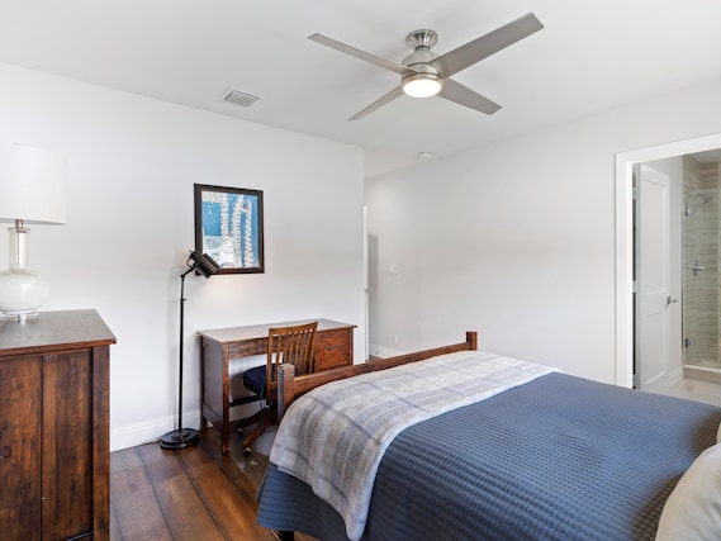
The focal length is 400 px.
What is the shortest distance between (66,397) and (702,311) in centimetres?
602

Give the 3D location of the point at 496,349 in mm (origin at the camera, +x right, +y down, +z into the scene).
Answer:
(1378, 797, 3963)

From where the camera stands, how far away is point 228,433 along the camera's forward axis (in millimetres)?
2707

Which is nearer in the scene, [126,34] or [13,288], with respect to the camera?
[13,288]

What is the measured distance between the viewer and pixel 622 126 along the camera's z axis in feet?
10.00

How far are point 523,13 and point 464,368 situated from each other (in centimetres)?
179

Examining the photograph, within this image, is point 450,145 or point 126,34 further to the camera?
point 450,145

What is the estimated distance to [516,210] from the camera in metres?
3.80

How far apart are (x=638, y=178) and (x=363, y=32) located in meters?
2.64

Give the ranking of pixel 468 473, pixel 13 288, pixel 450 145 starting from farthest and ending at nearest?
pixel 450 145 > pixel 13 288 > pixel 468 473

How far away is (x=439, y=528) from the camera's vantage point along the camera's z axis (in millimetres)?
1078

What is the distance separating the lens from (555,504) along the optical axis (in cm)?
94

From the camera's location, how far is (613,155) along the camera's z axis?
122 inches

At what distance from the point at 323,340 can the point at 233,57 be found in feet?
6.72

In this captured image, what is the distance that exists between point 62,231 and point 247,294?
1320 millimetres

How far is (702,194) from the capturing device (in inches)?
179

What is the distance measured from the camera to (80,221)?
2.71m

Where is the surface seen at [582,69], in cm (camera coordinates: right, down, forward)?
(141, -128, 245)

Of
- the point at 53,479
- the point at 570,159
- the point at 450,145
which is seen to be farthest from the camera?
the point at 450,145

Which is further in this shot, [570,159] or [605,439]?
[570,159]

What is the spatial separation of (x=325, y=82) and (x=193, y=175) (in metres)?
1.27

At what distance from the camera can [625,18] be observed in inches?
76.5

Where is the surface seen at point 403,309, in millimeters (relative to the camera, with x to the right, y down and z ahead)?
(553, 501, 5026)
